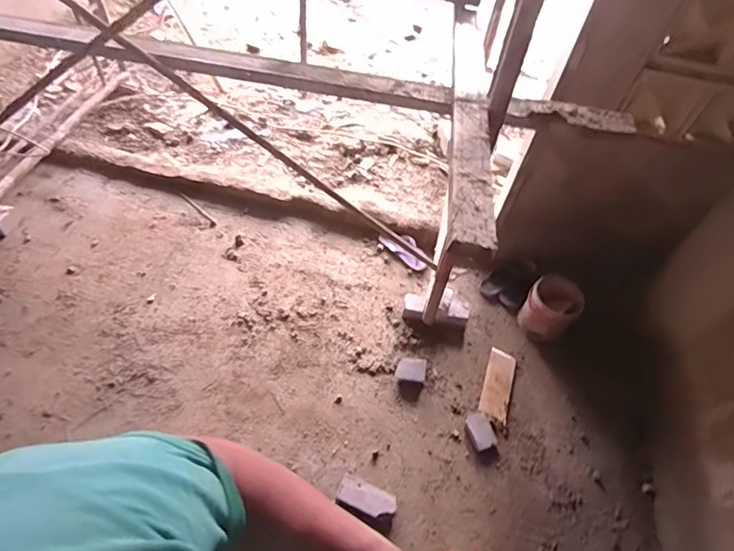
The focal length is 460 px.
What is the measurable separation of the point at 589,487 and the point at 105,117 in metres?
2.69

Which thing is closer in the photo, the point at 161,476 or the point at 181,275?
the point at 161,476

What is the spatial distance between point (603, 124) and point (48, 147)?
2.28m

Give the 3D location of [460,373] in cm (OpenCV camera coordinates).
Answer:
(33.7, 35.5, 165.0)

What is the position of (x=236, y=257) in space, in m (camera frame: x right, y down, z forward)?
(-0.547, -0.077, 1.910)

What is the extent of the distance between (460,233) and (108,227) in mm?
1738

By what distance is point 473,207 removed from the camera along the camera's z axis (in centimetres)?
79.1

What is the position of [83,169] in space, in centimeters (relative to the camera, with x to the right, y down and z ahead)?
(-131.3, -48.9, 211.7)

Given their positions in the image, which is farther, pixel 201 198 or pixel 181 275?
pixel 201 198

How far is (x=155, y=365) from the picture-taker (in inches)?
62.87

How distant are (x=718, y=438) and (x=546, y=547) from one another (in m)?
0.57

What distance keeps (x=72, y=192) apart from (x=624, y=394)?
96.64 inches

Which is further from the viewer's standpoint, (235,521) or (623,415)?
(623,415)

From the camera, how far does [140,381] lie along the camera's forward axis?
5.129ft

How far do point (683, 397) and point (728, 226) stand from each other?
0.55 metres

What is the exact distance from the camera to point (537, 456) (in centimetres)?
148.8

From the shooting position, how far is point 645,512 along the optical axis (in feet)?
4.70

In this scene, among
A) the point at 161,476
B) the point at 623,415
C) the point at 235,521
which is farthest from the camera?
the point at 623,415

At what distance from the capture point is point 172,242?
1922 mm

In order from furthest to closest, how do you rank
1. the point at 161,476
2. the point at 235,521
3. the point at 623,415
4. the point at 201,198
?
the point at 201,198
the point at 623,415
the point at 235,521
the point at 161,476

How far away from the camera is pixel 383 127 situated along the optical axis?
245.4 centimetres

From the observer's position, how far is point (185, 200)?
2076 mm

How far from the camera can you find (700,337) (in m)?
1.42
